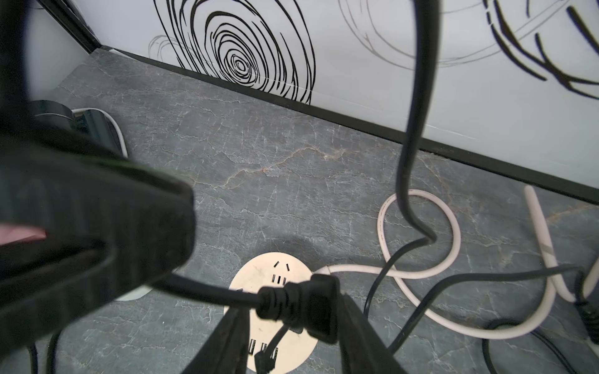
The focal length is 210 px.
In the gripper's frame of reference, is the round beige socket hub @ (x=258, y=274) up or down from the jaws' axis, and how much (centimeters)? down by 10.3
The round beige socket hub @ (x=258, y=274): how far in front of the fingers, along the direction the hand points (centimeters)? 10.8
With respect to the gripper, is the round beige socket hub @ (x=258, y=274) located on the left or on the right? left
